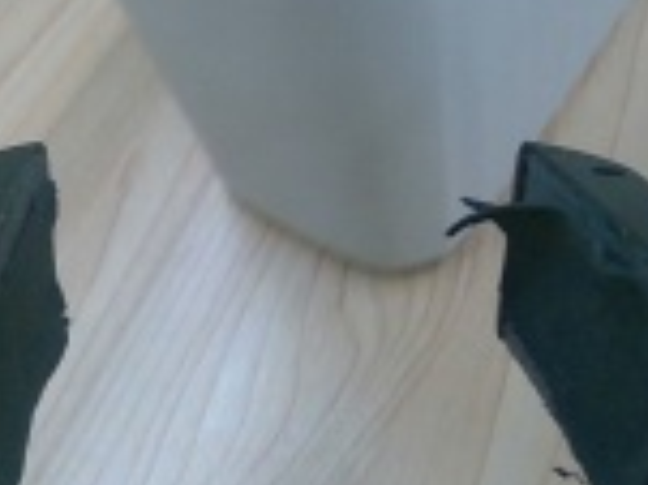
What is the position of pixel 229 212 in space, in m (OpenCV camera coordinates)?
(-0.024, -0.008, 0.234)

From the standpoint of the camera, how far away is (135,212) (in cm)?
23.9

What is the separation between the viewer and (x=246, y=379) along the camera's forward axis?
0.701 ft

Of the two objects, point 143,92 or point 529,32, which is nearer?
point 529,32

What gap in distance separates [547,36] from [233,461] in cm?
11.1

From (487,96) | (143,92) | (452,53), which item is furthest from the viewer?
(143,92)

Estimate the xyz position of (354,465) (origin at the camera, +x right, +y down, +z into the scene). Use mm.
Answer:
(6, 47, 201)

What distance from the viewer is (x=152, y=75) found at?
25.8 cm

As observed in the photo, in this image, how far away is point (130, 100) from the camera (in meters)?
0.256

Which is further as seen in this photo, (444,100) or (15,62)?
(15,62)

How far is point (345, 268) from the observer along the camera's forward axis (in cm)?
22.2

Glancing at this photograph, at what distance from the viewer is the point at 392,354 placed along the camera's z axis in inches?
8.29

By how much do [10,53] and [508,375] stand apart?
0.564 ft

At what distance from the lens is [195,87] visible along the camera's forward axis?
181 millimetres

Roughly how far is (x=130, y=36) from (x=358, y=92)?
133mm

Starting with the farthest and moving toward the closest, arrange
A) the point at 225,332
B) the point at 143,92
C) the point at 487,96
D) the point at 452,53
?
the point at 143,92 → the point at 225,332 → the point at 487,96 → the point at 452,53

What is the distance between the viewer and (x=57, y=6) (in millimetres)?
277

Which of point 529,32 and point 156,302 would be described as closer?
point 529,32

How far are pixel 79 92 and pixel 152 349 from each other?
0.277 feet

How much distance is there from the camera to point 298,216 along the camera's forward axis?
210mm

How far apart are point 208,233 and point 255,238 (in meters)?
0.013

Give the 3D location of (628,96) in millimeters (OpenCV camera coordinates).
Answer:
(71, -35, 230)

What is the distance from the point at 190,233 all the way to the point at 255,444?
57 millimetres
